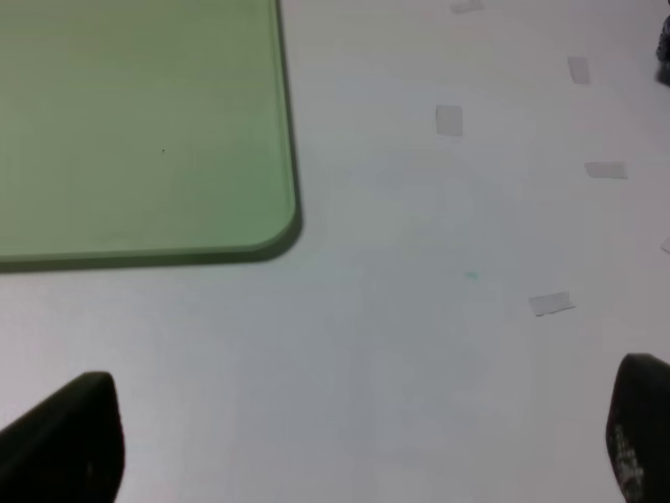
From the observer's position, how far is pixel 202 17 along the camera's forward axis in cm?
50.5

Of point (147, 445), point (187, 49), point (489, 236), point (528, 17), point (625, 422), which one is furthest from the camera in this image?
point (528, 17)

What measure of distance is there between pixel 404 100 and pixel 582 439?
26.7cm

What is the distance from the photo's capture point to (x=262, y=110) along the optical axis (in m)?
0.462

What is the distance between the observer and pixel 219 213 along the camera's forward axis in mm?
412

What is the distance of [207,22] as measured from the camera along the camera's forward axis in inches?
19.80

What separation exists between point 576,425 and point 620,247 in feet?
0.443

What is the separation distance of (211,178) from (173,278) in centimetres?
7.7

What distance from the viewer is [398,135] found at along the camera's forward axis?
18.37 inches

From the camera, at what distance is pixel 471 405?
0.366m

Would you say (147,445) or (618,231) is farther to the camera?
(618,231)

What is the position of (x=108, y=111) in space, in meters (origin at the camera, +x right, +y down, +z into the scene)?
(-0.157, -0.095, 0.447)

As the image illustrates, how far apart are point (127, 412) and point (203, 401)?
40mm

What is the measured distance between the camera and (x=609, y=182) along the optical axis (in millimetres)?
465

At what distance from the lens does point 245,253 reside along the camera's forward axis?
401 mm

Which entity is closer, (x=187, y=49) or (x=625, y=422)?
(x=625, y=422)

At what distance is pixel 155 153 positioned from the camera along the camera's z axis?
432 millimetres

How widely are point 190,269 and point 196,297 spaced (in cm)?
1.9

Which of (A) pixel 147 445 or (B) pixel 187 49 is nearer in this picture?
(A) pixel 147 445

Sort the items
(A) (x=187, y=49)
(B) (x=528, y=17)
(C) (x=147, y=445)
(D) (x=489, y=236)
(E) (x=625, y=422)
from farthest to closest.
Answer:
1. (B) (x=528, y=17)
2. (A) (x=187, y=49)
3. (D) (x=489, y=236)
4. (C) (x=147, y=445)
5. (E) (x=625, y=422)

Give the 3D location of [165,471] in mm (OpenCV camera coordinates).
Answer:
(-86, 114, 329)

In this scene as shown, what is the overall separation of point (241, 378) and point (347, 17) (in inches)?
12.57

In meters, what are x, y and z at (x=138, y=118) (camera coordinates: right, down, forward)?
(-0.136, -0.090, 0.446)
